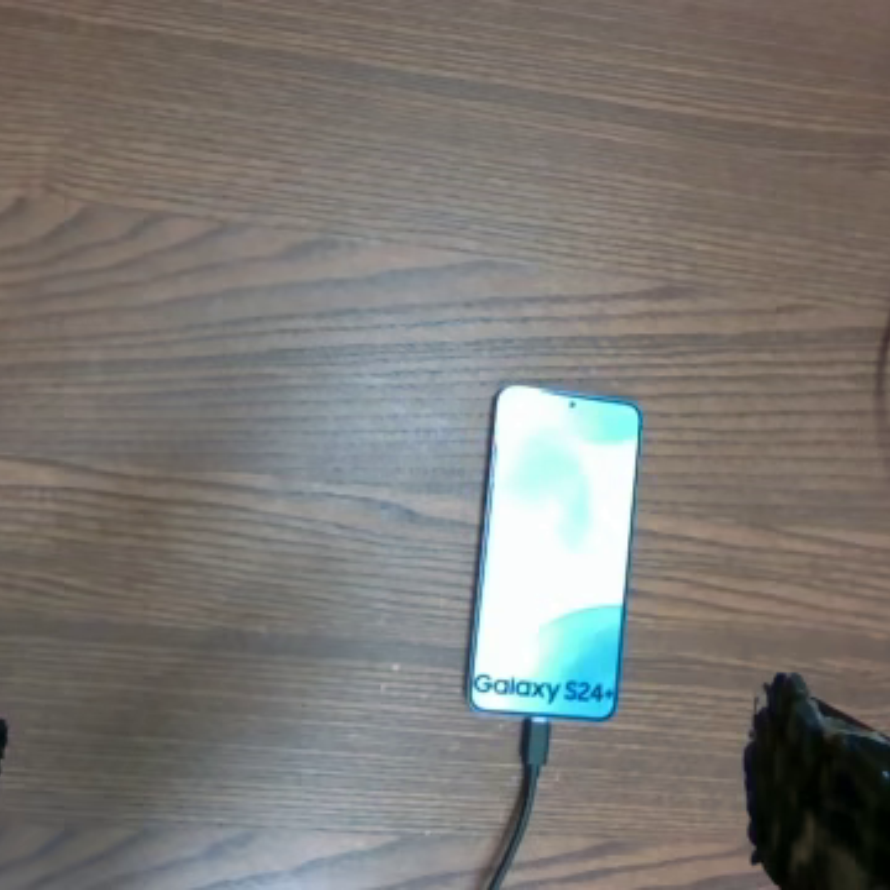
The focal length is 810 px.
Q1. Would the phone make it through a 10 cm-wide passage? Return a boolean.
A1. true

Q2. The phone — real length (centimeters)?
A2. 15.8 cm end to end.

Q3. Tell me how far into the scene the phone sits, measured from the camera. Give it in centimeters.
A3. 40.0 cm.

